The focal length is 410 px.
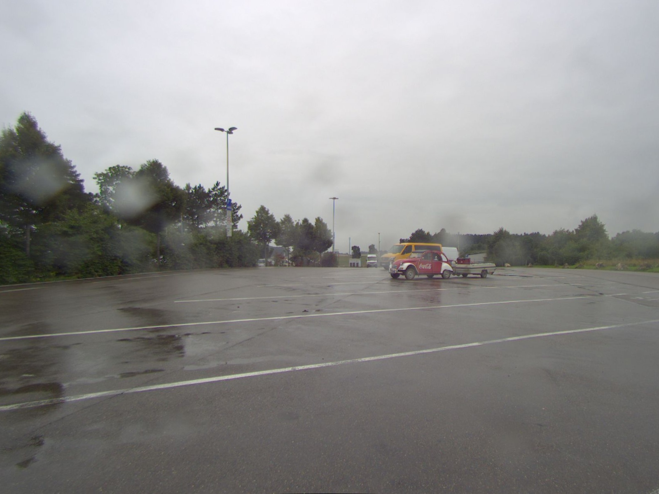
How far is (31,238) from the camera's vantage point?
1676 centimetres

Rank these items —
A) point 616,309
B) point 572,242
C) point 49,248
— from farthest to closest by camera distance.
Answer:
point 572,242
point 49,248
point 616,309

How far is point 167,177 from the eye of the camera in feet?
79.1

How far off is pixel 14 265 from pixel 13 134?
4953 mm

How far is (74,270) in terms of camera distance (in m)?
18.0

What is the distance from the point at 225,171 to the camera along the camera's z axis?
3186 centimetres

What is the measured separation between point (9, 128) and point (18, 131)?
0.68 m

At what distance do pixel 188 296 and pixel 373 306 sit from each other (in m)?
5.42

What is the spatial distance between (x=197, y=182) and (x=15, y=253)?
46.7 m

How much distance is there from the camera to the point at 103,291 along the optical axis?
19.6m

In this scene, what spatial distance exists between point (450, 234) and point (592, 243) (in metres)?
30.9

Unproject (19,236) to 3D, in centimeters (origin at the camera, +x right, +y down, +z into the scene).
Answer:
(-1211, -40, 1588)

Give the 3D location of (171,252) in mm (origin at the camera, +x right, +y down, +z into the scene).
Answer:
(-9615, 344, 24615)

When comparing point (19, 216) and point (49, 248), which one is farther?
point (49, 248)

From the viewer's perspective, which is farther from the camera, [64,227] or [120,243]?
[120,243]

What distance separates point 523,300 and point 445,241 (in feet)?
152

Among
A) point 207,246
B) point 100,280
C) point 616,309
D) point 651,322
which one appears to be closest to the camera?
point 651,322

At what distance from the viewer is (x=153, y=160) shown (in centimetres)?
2391

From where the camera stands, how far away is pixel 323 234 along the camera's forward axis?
54303mm

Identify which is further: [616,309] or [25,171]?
[25,171]

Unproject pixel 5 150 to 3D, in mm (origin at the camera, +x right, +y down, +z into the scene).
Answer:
(-12267, -3520, 15431)

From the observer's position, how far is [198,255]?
26999 mm

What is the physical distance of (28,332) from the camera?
16322 mm
